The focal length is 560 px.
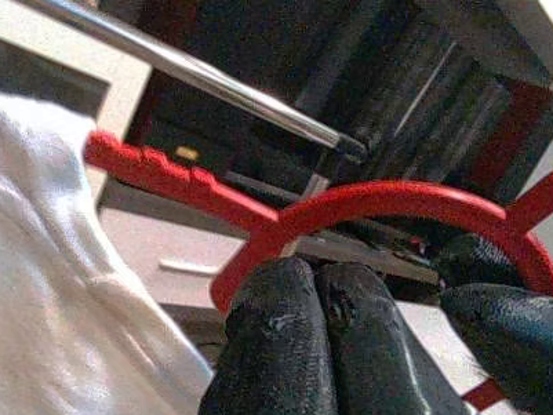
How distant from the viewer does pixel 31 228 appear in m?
0.13

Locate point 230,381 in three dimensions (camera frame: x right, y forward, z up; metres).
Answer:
(-0.005, 0.065, -0.020)

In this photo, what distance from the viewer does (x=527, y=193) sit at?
12.1cm

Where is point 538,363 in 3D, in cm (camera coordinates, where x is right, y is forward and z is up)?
(5.2, 11.0, -3.1)

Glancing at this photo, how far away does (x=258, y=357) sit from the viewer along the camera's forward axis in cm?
6.4

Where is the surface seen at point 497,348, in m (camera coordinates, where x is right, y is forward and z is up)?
(0.045, 0.115, -0.029)

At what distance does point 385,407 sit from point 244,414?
0.01 metres

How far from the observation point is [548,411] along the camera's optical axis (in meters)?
0.11

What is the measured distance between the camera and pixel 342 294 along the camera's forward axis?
80 mm

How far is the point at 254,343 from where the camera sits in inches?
2.62

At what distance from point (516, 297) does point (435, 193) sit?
28 millimetres

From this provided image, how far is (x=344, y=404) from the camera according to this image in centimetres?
6.3

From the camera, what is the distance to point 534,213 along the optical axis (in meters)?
0.12

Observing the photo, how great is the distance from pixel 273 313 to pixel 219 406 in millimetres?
14

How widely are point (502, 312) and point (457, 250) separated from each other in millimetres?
21

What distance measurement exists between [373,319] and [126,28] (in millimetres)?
432

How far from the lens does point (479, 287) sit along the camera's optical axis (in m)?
0.12
